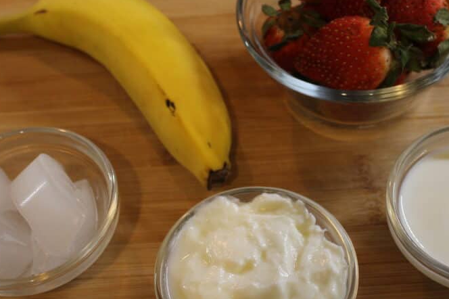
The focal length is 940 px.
<question>How long would the ice cube seen at column 49, row 205 be if I held it up to a ruler?
a) 5 cm
b) 8 cm
c) 11 cm</question>
<answer>a) 5 cm</answer>
<question>Which sits closer to the camera, the glass bowl of yogurt seen at column 256, row 279 or the banana seen at column 134, row 65, in this frame?
a) the glass bowl of yogurt
b) the banana</question>
<answer>a) the glass bowl of yogurt</answer>
<question>To grasp the red strawberry seen at column 345, row 55, what opening width is needed?</question>
<answer>4 cm</answer>
<question>Measure the glass bowl of ice seen at column 24, row 211 to the red strawberry seen at column 345, row 55, straight line.
a) 36 cm
b) 19 cm</question>
<answer>b) 19 cm</answer>
<question>For a two-finger grasp, how wide is the ice cube seen at column 49, row 205?
a) 2 cm
b) 3 cm</question>
<answer>b) 3 cm</answer>
<question>From this vantage point, how far off is the glass bowl of ice seen at column 24, row 211?
a) 100 cm
b) 403 cm
c) 50 cm
d) 200 cm</question>
<answer>c) 50 cm</answer>
